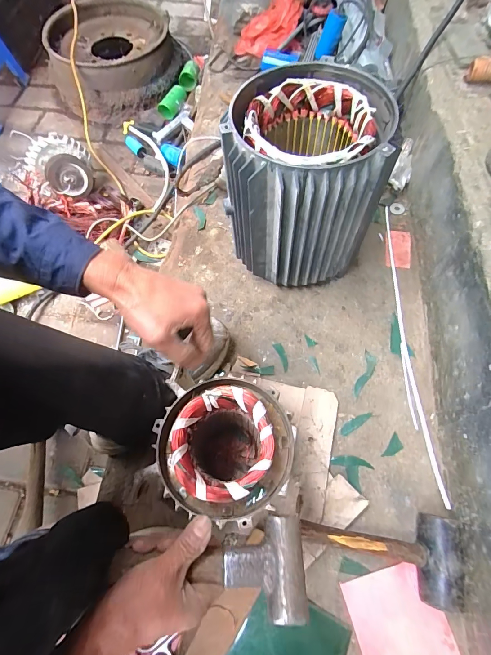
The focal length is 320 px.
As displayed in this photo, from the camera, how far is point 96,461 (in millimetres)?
664

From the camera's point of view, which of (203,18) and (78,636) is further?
(203,18)

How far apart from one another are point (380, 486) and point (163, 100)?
1.323 meters

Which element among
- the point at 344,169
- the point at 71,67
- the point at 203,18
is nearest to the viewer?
the point at 344,169

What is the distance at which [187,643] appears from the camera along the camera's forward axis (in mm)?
406

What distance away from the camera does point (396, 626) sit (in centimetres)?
41.2

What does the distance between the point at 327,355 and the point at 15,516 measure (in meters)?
0.685

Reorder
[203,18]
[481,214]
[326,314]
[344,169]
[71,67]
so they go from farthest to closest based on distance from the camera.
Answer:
[203,18] > [71,67] > [326,314] > [481,214] > [344,169]

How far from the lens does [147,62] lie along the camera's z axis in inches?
42.97

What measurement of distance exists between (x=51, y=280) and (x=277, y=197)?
28.9 cm

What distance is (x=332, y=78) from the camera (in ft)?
1.568

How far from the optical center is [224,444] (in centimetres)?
46.7

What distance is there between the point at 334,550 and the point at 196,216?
0.688 meters

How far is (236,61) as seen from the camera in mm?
947

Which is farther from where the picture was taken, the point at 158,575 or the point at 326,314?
the point at 326,314

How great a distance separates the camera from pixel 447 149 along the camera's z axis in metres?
0.570

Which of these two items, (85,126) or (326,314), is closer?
(326,314)

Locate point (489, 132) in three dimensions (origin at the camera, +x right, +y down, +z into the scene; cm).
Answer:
(42.3, -33.8, 55.9)

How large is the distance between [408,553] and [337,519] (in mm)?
94

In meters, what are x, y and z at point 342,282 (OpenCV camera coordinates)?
(0.193, -0.090, 0.637)

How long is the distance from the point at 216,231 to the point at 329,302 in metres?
0.292

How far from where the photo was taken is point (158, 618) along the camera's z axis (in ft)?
0.913

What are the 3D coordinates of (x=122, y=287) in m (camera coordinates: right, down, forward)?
(-0.123, -0.040, 0.324)
